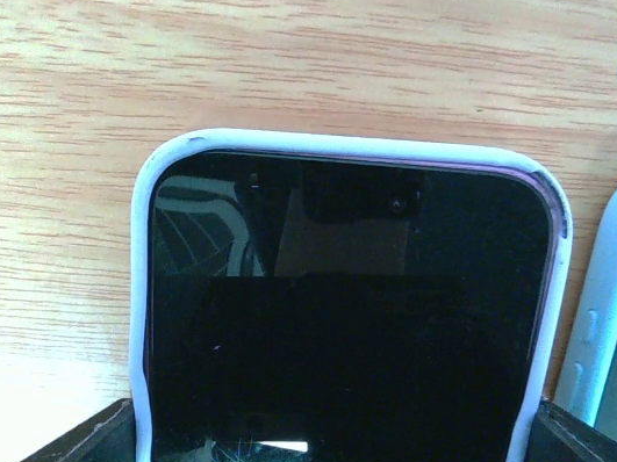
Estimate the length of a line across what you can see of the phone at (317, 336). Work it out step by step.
Real size ~ 7.7 cm
Opposite edges: (131, 335), (552, 338)
Size in pixels = sqrt((552 - 131)**2 + (338 - 335)**2) = 421 px
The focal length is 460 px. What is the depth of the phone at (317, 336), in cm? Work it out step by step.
Distance = focal length * real size / size in pixels = 460 * 7.7 / 421 = 8.4 cm
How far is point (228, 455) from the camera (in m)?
0.087
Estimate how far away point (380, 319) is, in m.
0.083
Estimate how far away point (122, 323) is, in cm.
9.3
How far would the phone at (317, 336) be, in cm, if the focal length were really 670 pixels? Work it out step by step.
Distance = focal length * real size / size in pixels = 670 * 7.7 / 421 = 12.3 cm
